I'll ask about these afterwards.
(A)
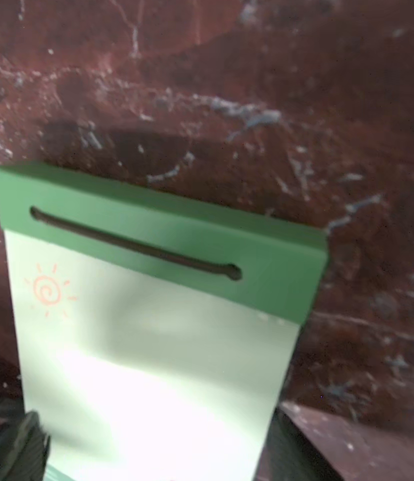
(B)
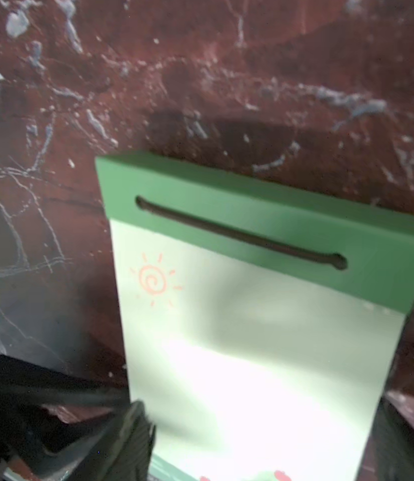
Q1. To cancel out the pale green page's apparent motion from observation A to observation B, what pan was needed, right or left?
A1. Right.

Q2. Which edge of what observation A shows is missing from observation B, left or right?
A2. Right.

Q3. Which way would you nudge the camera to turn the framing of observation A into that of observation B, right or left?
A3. Left.

